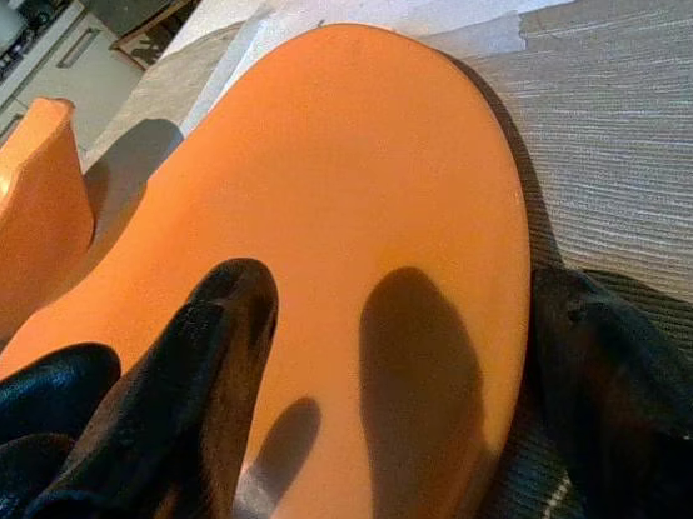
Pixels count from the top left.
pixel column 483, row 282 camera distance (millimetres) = 97
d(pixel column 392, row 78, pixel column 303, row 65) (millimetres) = 59
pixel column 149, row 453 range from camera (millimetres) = 57
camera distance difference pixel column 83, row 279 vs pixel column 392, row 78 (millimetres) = 89
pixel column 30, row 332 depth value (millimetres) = 247
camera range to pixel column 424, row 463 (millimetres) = 90
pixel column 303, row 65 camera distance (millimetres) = 200
